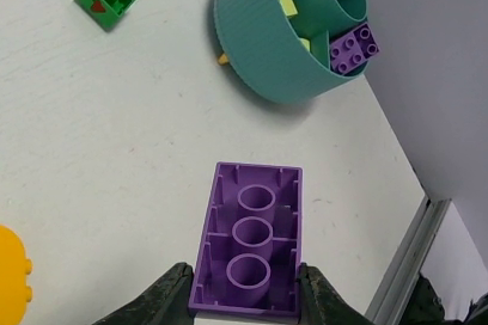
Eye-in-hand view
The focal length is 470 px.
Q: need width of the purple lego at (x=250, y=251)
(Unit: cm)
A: 3.2 centimeters.
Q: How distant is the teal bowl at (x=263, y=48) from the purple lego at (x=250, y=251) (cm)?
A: 30.8 centimeters.
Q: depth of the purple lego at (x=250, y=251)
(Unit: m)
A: 0.150 meters.
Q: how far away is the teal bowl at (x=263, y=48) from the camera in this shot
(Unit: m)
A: 0.411 meters.
